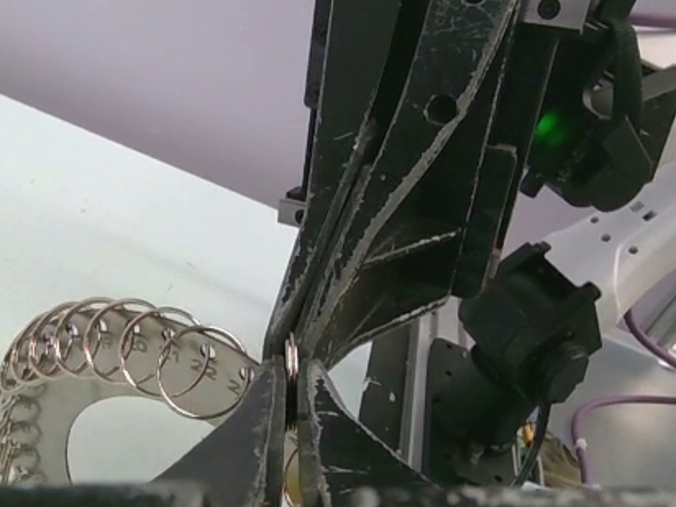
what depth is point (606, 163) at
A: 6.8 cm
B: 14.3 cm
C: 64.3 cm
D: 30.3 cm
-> D
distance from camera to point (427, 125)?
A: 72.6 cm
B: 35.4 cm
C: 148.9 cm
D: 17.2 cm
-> D
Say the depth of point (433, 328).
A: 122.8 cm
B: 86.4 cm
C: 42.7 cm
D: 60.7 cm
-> D
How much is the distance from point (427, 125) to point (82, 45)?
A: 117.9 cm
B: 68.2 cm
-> B
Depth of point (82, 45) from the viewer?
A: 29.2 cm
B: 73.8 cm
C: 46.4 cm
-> B
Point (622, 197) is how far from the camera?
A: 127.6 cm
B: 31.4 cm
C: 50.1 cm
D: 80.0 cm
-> B
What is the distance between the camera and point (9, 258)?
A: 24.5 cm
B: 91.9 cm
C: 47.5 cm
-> C
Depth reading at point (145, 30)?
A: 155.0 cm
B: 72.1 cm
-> B
